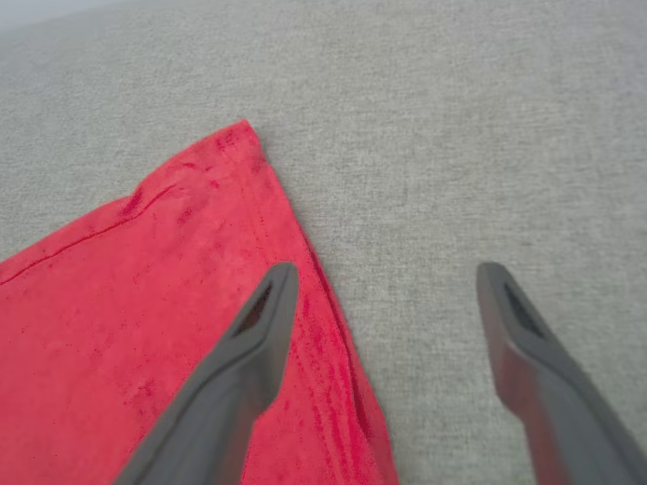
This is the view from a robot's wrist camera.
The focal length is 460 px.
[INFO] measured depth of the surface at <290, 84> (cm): 24.5
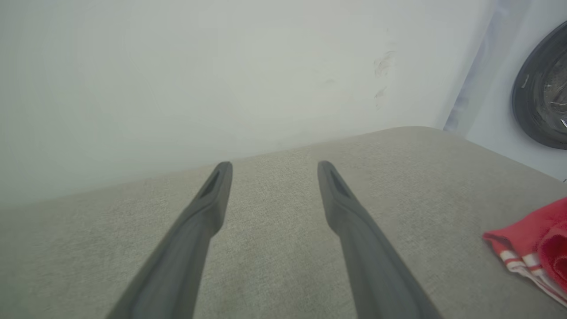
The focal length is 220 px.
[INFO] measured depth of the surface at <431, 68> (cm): 72.0
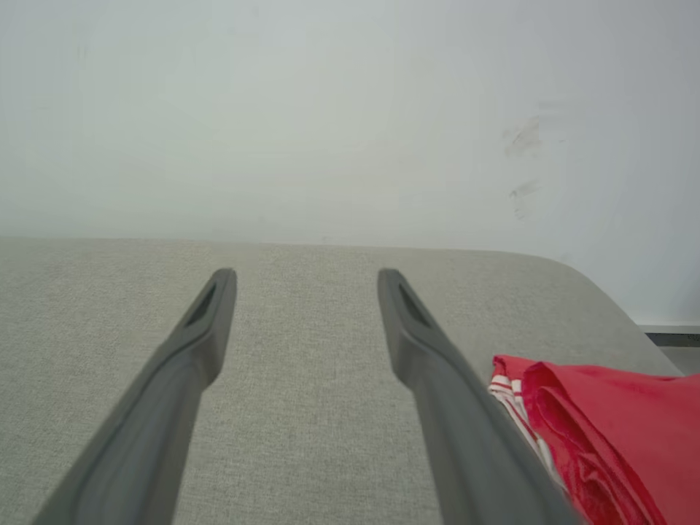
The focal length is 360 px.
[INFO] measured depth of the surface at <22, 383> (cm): 26.1
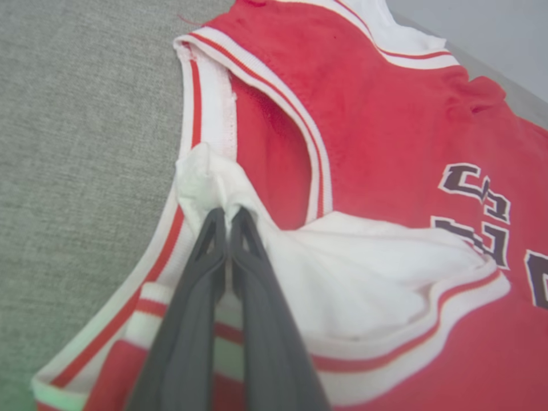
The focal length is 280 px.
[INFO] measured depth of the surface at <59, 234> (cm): 8.1
